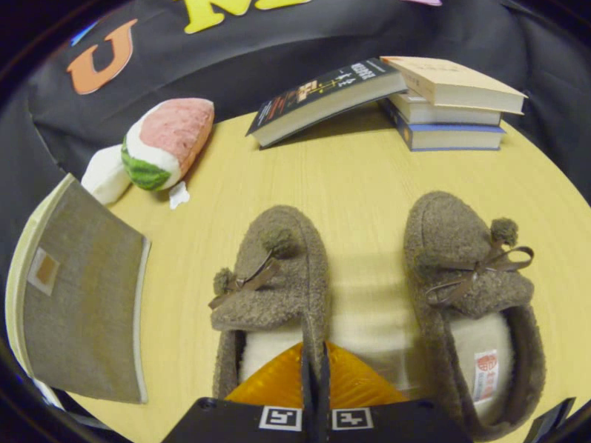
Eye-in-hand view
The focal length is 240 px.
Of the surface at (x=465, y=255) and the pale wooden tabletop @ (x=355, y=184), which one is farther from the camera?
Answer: The pale wooden tabletop @ (x=355, y=184)
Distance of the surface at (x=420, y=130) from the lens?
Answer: 0.267 m
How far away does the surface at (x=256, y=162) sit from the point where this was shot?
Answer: 0.364 m
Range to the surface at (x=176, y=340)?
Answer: 0.193 m
